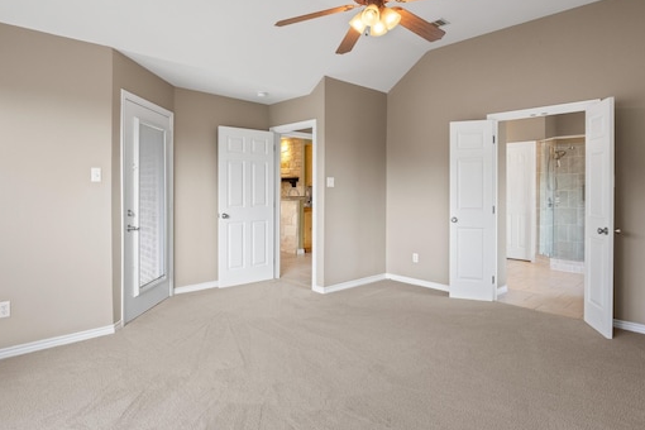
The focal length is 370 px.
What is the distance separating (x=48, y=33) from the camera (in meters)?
2.93

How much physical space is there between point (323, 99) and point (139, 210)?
2465 mm

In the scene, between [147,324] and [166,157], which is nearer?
[147,324]

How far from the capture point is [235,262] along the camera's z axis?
16.4 feet

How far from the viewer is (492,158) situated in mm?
4275

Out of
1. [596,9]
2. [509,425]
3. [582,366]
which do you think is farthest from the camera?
[596,9]

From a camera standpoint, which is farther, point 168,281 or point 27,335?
point 168,281

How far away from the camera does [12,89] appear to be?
2.83 m

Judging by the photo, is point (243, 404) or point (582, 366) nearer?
point (243, 404)

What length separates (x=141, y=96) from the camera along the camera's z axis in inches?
147

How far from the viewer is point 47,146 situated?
3.00 m

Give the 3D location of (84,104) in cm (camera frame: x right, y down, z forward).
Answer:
(-205, -95, 313)

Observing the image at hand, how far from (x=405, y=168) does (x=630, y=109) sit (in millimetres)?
2473

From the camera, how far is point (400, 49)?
4.54 metres

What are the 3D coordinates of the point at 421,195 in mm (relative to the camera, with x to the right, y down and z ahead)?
(1344, -273, 5029)

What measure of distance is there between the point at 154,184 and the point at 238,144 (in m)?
1.26

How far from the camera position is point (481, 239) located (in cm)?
440

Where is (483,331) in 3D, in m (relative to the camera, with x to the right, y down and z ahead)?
(1.48, 1.07, 3.49)

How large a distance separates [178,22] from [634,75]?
13.8 ft

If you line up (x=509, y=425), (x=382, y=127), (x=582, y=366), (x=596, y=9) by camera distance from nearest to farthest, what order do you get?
(x=509, y=425) < (x=582, y=366) < (x=596, y=9) < (x=382, y=127)

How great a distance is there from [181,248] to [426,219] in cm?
319

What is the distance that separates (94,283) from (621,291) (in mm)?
4853

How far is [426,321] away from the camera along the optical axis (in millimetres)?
3742
